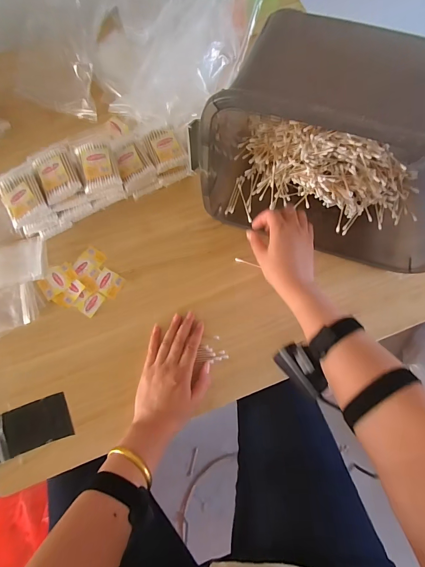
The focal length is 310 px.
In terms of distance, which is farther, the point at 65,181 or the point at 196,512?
the point at 196,512

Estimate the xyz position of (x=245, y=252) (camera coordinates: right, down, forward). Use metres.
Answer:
(0.055, -0.051, 0.513)

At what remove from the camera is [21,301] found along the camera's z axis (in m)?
0.501

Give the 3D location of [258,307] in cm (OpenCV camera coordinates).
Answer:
(7.2, 3.7, 49.4)

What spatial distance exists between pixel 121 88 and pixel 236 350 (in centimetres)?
50.2

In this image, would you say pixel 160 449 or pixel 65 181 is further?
pixel 65 181

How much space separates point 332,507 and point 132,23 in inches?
31.01

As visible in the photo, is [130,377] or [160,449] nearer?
[160,449]

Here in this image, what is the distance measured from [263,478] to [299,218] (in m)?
0.375

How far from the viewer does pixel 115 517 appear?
337 millimetres

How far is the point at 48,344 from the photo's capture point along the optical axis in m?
0.491

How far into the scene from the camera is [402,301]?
1.624ft

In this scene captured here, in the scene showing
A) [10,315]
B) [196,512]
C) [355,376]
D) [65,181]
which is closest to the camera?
[355,376]

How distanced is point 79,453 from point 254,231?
1.344 ft

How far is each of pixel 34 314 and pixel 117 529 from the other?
0.319 metres

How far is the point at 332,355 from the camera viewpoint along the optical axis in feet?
1.148

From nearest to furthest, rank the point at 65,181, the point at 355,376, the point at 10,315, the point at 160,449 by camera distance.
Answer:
the point at 355,376 < the point at 160,449 < the point at 65,181 < the point at 10,315

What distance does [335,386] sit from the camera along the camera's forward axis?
0.349 meters

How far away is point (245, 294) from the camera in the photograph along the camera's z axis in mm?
503

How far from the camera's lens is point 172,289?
1.701 feet

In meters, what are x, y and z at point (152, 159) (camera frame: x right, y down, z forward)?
(-0.095, -0.197, 0.486)

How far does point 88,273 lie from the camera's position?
0.514m

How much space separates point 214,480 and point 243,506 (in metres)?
0.480
